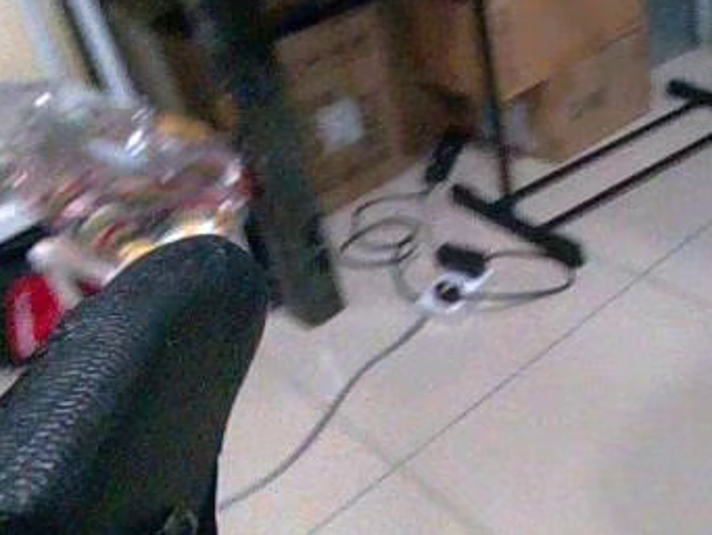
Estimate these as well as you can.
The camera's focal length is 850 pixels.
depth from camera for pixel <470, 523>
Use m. 1.09 metres
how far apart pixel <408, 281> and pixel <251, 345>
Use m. 1.43 metres
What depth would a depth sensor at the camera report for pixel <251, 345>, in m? 0.11 metres
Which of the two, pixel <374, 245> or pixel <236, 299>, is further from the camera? Pixel <374, 245>
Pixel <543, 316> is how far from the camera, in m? 1.37 metres
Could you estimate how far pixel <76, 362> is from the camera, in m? 0.07 metres
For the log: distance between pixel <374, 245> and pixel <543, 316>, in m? 0.41 metres
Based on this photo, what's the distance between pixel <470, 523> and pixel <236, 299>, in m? 1.05 metres
